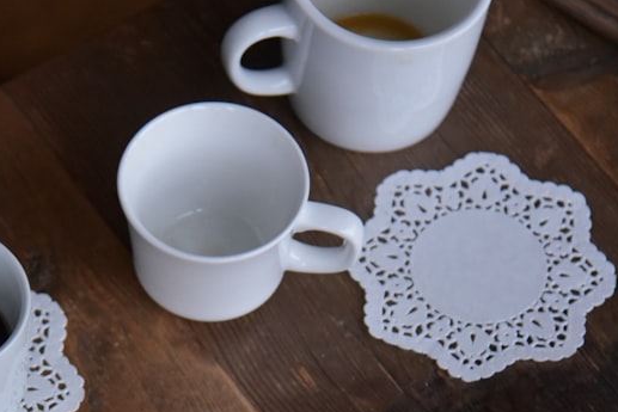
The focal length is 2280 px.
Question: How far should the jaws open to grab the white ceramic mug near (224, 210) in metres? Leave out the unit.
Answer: 0.095

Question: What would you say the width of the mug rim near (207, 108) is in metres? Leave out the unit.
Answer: 0.082

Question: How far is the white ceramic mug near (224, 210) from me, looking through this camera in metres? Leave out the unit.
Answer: 1.033

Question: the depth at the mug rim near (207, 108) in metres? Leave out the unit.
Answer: 1.000

